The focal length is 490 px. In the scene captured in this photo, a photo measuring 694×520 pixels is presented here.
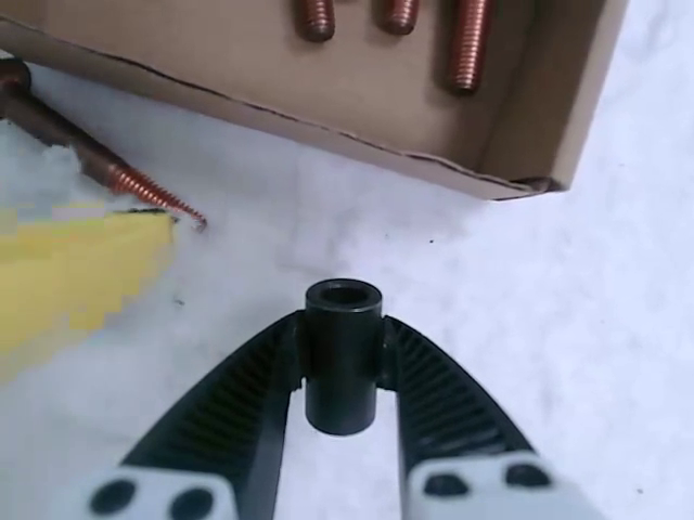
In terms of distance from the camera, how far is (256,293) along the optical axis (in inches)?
5.94

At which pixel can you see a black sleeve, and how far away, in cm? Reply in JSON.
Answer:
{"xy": [343, 367], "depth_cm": 12.1}

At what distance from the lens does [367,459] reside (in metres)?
0.155

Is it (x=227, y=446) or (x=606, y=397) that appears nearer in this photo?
(x=227, y=446)

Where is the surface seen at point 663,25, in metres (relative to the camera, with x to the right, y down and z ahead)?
(0.098, -0.075, 0.156)

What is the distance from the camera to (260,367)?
11.1cm

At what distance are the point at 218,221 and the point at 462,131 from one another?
8.1 cm

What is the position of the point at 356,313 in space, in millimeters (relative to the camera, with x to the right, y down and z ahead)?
(0, 13, 118)

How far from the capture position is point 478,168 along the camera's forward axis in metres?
0.155

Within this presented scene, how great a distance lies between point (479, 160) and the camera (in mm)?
155

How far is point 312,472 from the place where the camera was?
0.505ft

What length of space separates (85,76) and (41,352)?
0.082 meters

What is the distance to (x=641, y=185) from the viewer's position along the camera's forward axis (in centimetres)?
15.7

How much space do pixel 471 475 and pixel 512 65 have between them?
123mm

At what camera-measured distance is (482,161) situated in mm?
155

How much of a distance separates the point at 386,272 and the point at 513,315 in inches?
1.68

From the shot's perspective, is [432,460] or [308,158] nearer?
[432,460]

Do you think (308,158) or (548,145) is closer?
(548,145)
